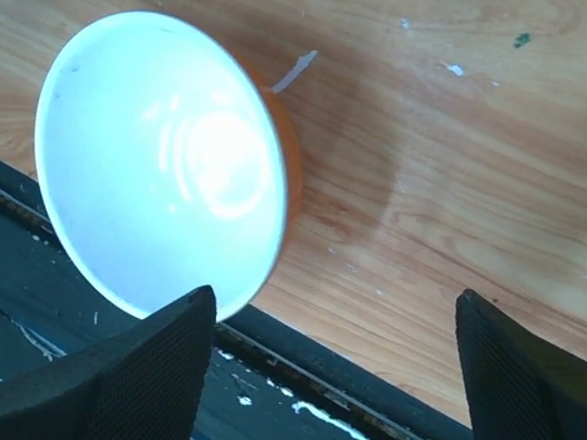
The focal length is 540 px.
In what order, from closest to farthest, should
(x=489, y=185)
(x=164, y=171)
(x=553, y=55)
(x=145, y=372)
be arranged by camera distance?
1. (x=145, y=372)
2. (x=553, y=55)
3. (x=489, y=185)
4. (x=164, y=171)

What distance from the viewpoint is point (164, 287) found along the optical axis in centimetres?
23.3

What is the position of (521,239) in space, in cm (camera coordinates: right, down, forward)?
(8.7, 0.7, 19.9)

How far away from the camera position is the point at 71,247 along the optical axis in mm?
236

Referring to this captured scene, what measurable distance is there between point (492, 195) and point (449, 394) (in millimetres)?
91

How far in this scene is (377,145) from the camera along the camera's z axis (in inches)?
8.61

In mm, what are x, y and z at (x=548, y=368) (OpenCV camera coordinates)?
(42, 25, 85)

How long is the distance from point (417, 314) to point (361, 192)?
0.058 meters

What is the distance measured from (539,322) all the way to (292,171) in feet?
0.371

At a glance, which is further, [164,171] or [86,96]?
[164,171]

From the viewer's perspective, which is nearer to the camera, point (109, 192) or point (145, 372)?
point (145, 372)

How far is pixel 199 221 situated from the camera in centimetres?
25.1

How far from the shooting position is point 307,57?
0.225 m

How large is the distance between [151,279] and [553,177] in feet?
0.545

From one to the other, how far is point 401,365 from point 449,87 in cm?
12.2

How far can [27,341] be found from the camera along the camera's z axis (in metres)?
0.361

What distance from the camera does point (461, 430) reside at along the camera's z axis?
0.235 meters

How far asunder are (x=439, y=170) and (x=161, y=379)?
0.455 feet

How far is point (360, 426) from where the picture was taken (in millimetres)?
259

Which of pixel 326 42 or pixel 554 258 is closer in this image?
pixel 554 258

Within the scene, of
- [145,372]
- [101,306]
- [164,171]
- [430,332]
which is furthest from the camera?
[101,306]

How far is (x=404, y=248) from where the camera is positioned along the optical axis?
0.734ft

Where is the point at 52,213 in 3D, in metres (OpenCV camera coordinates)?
(-0.098, -0.003, 0.235)
